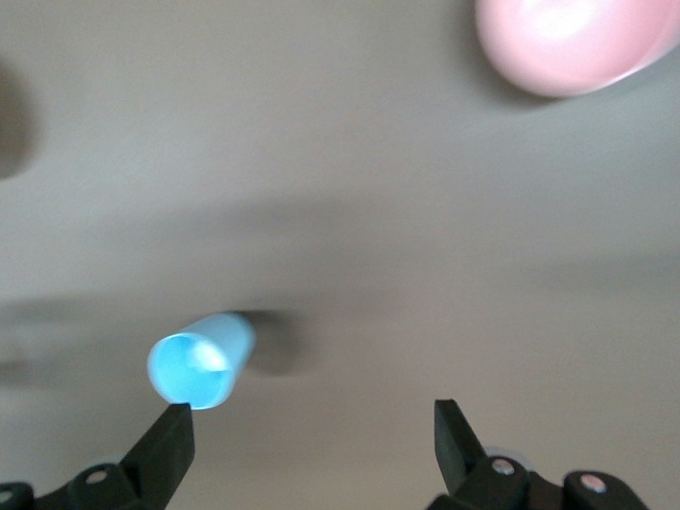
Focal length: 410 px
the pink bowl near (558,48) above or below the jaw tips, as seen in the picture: above
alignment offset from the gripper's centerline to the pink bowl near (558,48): right by 0.187 metres / up by 0.208 metres
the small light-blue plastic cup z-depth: 0.410 metres
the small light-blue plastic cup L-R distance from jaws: left by 0.132 metres
